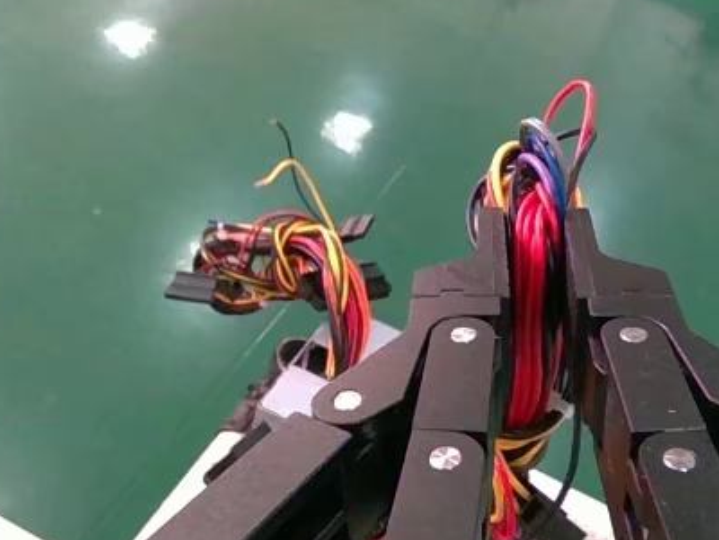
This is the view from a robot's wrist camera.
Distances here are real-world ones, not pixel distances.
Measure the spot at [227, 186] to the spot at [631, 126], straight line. approximately 1.574 meters
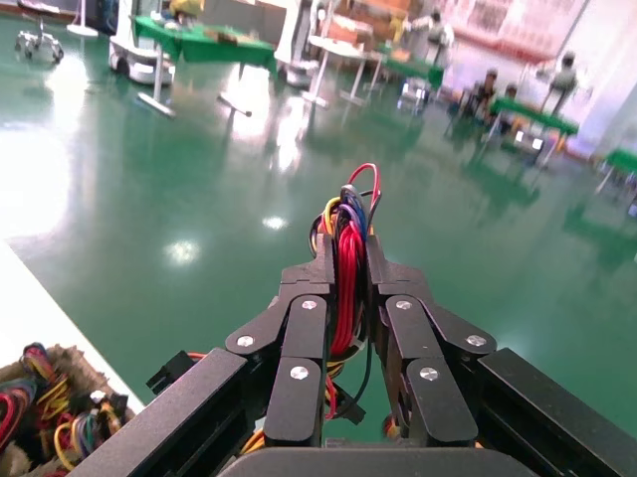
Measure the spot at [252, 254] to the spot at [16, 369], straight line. approximately 1.774 meters
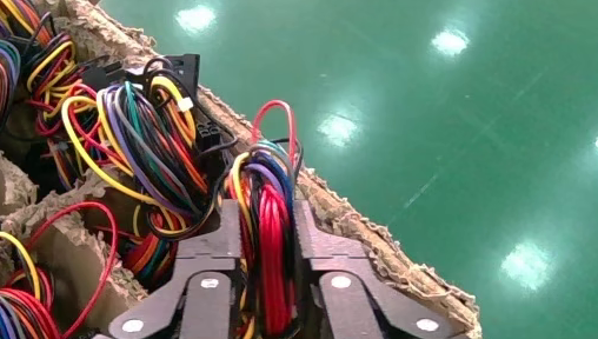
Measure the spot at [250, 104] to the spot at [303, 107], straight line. approximately 0.156 meters
